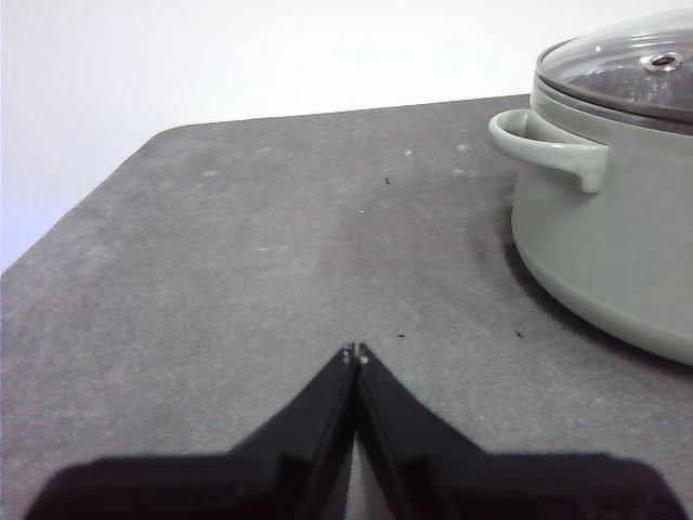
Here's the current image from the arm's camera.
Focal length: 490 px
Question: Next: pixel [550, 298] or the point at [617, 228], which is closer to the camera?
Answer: The point at [617, 228]

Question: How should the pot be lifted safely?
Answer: Grip it by its side handles and keep it level so the lid doesn't slide off.

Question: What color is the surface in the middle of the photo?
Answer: Dark gray

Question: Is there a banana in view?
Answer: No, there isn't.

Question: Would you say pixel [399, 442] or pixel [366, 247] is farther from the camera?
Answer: Pixel [366, 247]

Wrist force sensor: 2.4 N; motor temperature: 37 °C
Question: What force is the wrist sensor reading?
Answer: 2.4 N

